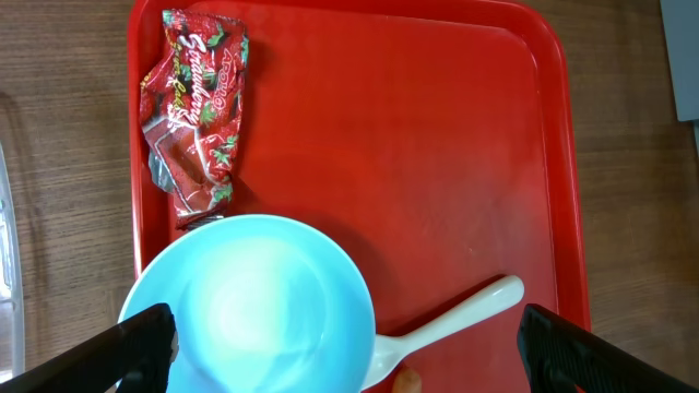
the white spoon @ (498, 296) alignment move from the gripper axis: 4 inches right and 4 inches down.
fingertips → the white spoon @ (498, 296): 7 inches.
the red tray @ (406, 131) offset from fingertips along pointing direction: 7 inches.
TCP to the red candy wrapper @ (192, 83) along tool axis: 5 inches.
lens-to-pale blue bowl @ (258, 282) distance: 8 inches.
